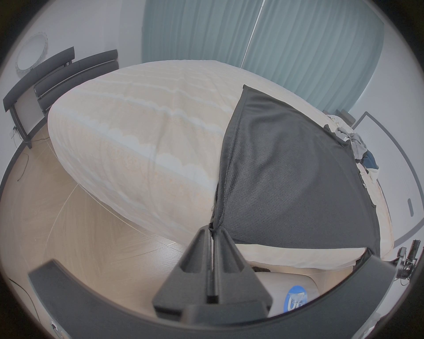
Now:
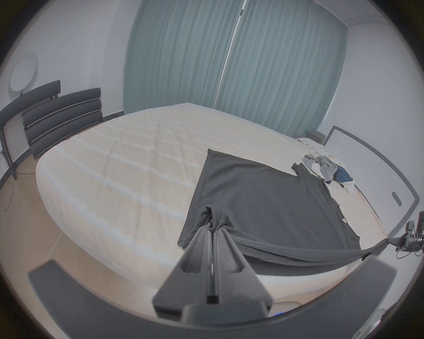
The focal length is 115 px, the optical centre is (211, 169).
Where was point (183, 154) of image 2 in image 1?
[216, 88]
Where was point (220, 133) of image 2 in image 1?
[252, 84]
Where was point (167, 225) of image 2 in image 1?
[202, 137]
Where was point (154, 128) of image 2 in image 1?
[181, 70]
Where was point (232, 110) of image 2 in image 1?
[261, 73]
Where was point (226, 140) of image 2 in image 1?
[259, 90]
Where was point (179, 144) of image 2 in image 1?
[210, 81]
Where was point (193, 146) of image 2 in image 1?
[226, 85]
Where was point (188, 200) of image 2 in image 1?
[227, 120]
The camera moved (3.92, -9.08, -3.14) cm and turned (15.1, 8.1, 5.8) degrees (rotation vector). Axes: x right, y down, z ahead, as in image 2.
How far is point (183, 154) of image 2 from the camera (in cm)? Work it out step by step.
Match in image 1: (216, 88)
Lens distortion: too large to triangulate
Estimated depth: about 34.0 cm
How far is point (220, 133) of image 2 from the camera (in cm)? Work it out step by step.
Match in image 1: (252, 84)
Lens distortion: too large to triangulate
Estimated depth: about 58.5 cm
